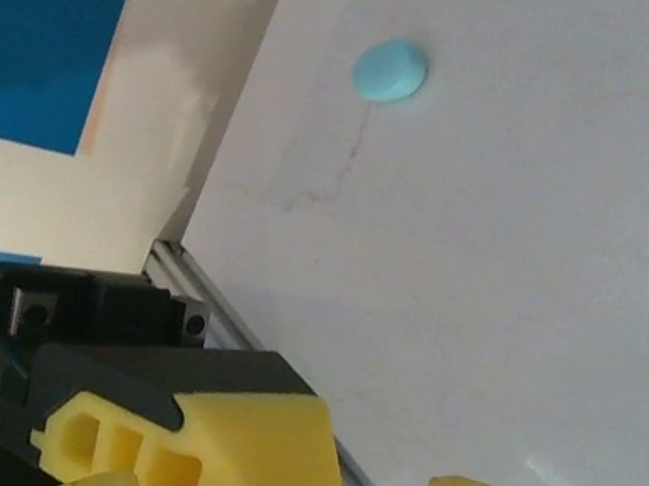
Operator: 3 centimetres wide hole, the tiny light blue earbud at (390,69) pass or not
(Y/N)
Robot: N
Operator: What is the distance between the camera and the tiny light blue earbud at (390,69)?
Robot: 487 millimetres
